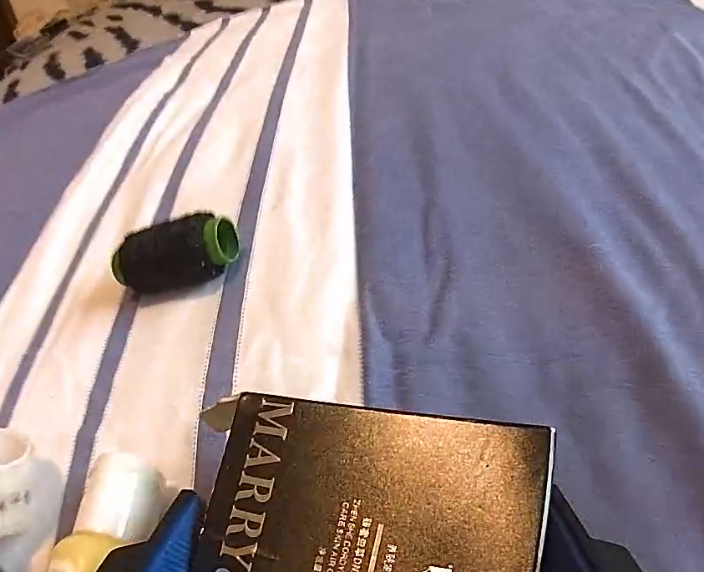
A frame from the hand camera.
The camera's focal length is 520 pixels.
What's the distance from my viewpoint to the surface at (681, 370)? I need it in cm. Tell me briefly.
The z-distance from the camera to the surface at (681, 370) is 13.2 cm.
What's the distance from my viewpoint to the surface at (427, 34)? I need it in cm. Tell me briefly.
The z-distance from the camera to the surface at (427, 34) is 38.0 cm.
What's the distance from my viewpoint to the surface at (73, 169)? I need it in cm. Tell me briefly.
The z-distance from the camera to the surface at (73, 169) is 33.8 cm.
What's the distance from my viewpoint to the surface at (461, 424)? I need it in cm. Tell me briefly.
The z-distance from the camera to the surface at (461, 424) is 10.2 cm.
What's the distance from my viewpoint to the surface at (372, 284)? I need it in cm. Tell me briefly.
The z-distance from the camera to the surface at (372, 284) is 18.1 cm.
